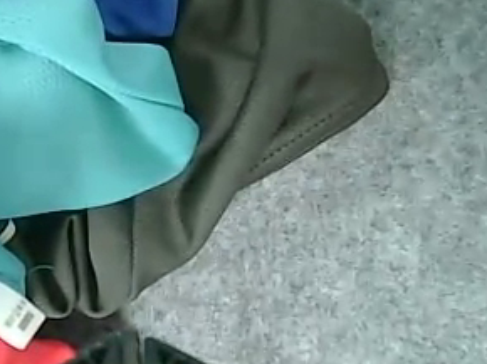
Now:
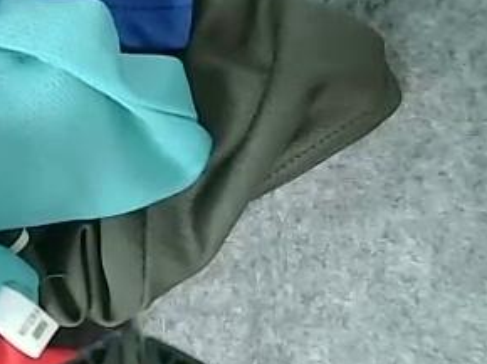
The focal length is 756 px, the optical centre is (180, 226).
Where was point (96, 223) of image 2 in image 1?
[83, 214]
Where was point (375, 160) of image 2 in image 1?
[362, 148]
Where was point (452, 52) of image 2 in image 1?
[439, 40]
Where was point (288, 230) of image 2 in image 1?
[276, 220]
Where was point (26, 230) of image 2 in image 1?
[12, 221]
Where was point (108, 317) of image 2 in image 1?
[96, 309]
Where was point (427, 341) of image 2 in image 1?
[415, 329]
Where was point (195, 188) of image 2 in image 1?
[182, 178]
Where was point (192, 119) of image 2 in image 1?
[179, 109]
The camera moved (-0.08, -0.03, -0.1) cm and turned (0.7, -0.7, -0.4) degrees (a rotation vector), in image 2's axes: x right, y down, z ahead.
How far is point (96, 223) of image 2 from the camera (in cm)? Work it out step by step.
In image 1: (83, 214)
Lens distortion: small
Without the rotation = (83, 214) rotated by (-0.7, 0.7, 0.4) degrees = (92, 223)
Disparity in x = 92 - 96 = -4 px, too small to triangulate
Depth by eye ≈ 21.7 cm
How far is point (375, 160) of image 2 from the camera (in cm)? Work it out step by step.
In image 1: (362, 148)
Lens distortion: small
Without the rotation = (362, 148) rotated by (-0.7, 0.7, 0.4) degrees = (372, 158)
Disparity in x = 372 - 375 = -3 px, too small to triangulate
Depth by eye ≈ 22.6 cm
